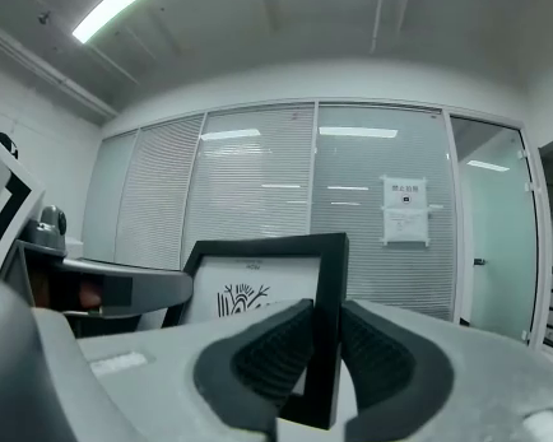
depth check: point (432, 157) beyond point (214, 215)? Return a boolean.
False
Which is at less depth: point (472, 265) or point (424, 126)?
Point (424, 126).
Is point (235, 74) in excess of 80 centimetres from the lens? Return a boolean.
True
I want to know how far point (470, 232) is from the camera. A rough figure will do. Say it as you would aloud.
One hundred twenty-five centimetres.
